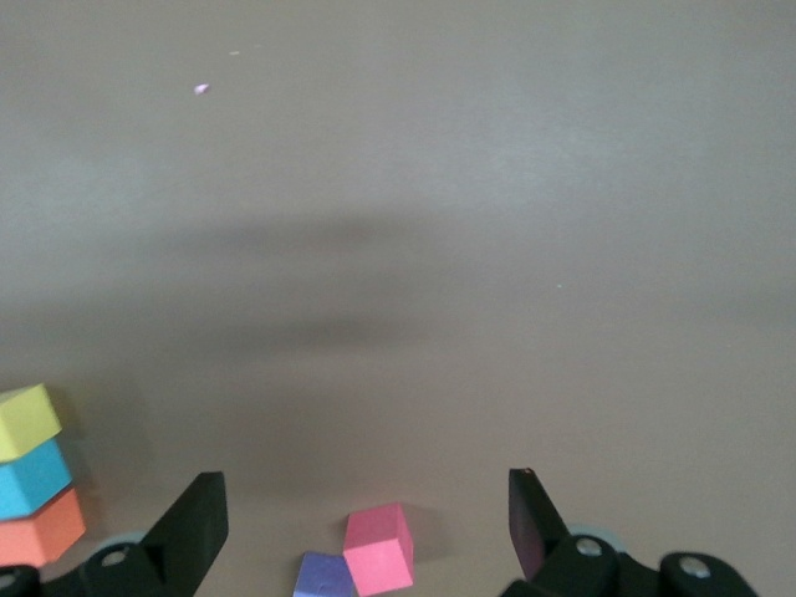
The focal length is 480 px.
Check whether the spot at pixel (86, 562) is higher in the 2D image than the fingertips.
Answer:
No.
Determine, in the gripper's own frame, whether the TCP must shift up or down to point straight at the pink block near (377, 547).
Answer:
It's down in the gripper's frame.
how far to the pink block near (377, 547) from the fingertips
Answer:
Estimated at 37.4 centimetres.
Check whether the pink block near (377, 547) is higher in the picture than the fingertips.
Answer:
No.
